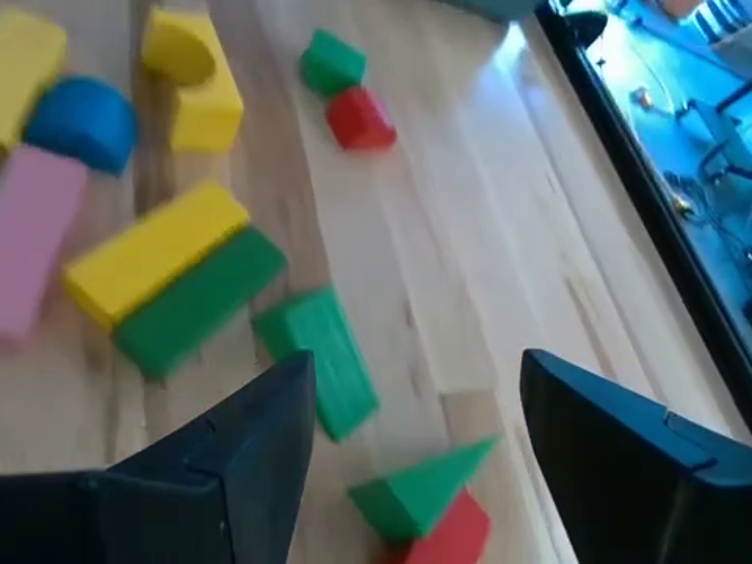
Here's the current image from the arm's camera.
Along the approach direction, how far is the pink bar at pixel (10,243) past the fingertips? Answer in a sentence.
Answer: Only counting the approach direction, the pink bar at pixel (10,243) is forward of the fingertip plane by 2.8 in.
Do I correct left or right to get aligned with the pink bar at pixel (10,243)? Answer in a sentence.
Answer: Relative to my fingers, the pink bar at pixel (10,243) is on my left.
